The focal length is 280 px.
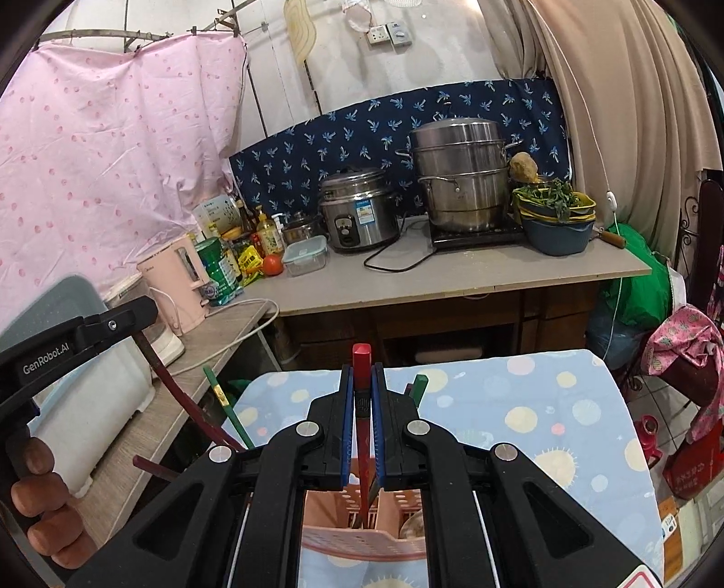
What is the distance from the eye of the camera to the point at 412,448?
0.069 m

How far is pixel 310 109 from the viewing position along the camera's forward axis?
104.7 cm

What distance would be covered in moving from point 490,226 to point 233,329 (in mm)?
744

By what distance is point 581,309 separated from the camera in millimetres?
670

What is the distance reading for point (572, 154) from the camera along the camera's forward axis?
0.730 metres

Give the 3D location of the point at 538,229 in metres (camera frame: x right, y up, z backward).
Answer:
(0.454, 0.171, -0.613)

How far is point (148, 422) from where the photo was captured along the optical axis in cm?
38.3

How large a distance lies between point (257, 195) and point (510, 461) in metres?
1.364

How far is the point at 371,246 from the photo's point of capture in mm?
917

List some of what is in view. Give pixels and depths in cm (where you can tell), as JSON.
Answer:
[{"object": "blue dotted cloth", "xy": [521, 407], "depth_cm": 32.8}, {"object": "red chopstick", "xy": [361, 407]}, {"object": "pink perforated utensil holder", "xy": [361, 539], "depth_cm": 15.2}]

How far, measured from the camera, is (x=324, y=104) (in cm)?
102.9

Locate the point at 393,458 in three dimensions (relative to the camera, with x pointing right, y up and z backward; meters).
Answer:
(0.008, -0.043, -0.064)

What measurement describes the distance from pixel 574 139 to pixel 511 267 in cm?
64.8

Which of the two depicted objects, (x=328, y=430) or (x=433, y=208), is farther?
(x=433, y=208)

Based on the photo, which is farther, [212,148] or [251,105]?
[251,105]

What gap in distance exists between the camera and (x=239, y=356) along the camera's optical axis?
734 mm

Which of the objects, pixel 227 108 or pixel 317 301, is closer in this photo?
pixel 317 301

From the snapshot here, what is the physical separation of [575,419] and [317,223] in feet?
3.447
